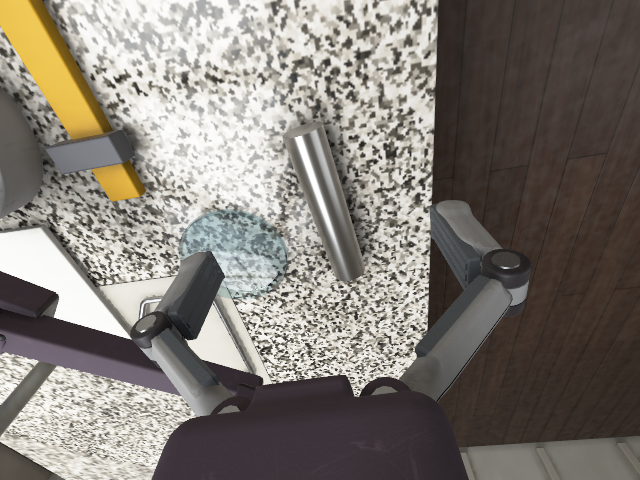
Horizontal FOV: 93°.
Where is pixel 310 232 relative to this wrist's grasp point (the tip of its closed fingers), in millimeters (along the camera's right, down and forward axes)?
(-10, -9, 203)

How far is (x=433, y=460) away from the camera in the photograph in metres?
0.044

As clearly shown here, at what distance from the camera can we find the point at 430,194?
0.305 metres

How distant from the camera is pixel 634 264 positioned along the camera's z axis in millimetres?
1432

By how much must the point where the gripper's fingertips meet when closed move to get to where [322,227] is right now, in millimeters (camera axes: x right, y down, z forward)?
(3, -13, 160)

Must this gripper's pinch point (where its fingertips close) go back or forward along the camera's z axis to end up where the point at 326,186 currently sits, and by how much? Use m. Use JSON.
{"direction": "forward", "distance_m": 0.135}

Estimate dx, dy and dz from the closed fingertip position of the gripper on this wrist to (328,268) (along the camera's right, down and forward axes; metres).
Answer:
(0.011, 0.033, 0.232)

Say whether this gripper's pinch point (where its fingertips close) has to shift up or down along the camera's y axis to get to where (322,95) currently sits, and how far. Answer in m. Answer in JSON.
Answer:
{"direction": "up", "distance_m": 0.123}

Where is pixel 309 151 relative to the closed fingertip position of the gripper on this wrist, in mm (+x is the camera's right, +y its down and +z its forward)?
(-8, -73, 116)

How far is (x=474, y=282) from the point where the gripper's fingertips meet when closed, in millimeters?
65

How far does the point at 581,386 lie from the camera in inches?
79.54

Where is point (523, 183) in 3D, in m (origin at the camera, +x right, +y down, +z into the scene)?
(0.812, -0.225, 1.205)

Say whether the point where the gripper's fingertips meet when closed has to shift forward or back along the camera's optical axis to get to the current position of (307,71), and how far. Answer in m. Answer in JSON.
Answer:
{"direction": "forward", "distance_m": 0.115}

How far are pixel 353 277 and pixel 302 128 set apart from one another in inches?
6.23

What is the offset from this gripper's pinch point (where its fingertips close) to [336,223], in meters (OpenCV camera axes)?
(0.016, -0.016, 0.155)

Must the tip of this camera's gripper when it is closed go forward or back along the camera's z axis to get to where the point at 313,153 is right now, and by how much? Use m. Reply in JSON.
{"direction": "forward", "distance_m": 0.117}

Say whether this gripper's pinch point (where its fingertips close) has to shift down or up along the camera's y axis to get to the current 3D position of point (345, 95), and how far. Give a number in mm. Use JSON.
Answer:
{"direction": "up", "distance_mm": 123}

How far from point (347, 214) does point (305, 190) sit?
0.048m

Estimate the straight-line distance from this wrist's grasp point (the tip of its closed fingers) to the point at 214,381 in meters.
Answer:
0.068

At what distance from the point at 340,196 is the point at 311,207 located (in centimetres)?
2.9
